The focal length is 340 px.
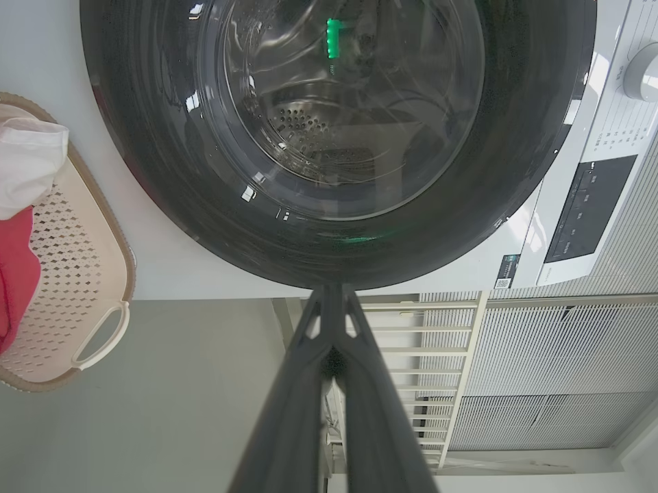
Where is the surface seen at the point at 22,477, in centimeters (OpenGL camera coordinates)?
(-42.1, -31.9, -43.8)

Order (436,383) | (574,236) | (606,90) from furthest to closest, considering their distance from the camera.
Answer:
1. (436,383)
2. (574,236)
3. (606,90)

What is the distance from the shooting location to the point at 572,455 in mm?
2264

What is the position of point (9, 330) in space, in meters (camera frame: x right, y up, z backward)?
(-0.364, -0.096, -0.369)

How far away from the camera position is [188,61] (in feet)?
1.142

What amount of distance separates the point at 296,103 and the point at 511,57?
0.241 meters

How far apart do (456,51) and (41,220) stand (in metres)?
0.559

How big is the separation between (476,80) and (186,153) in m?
0.331

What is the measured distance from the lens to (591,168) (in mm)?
399

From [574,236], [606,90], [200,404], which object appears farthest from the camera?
[200,404]

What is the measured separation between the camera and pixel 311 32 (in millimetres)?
370

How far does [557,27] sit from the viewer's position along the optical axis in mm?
268

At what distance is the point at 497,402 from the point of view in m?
2.084

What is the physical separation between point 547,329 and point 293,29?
1936 mm

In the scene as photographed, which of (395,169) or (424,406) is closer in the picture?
(395,169)

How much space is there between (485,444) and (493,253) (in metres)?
2.502

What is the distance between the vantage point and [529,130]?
32.9 cm

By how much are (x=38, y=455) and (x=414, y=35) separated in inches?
29.39

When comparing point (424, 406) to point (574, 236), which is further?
point (424, 406)

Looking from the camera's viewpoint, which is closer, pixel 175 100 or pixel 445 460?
pixel 175 100

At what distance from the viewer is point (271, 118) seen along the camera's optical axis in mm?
423

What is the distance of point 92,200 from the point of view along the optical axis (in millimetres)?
433

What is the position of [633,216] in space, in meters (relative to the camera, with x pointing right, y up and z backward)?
(1.312, 0.128, -1.368)
